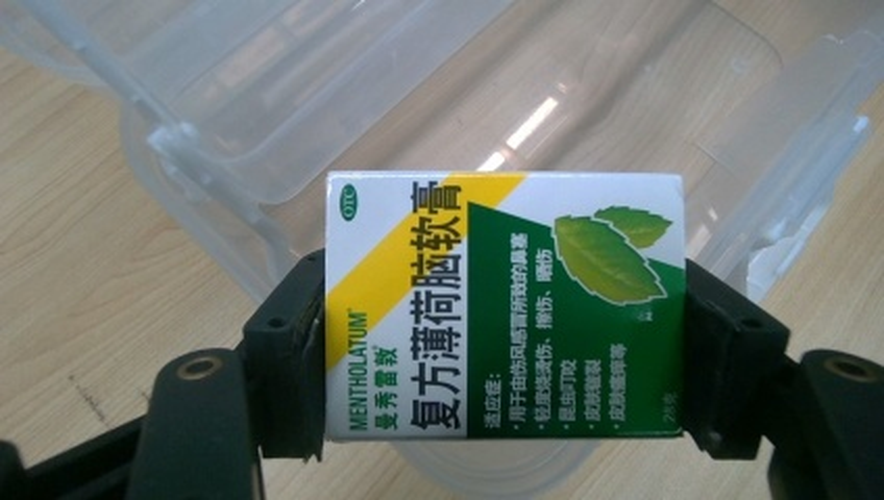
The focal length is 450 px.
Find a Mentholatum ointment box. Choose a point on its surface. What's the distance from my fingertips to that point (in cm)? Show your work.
Where the fingertips would meet: at (483, 276), depth ≈ 11.2 cm
Mentholatum ointment box: at (505, 276), depth ≈ 7.7 cm
Forward = object depth - fingertip depth = 7.7 - 11.2 = -3.5 cm
Right of the fingertips ≈ 0.0 cm
Down from the fingertips ≈ -0.2 cm
Total distance = √(forward² + right² + down²) = √((-3.5)² + 0.0² + (-0.2)²) = 3.5 cm
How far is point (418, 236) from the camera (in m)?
0.08
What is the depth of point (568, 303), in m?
0.08
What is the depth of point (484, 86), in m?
0.27
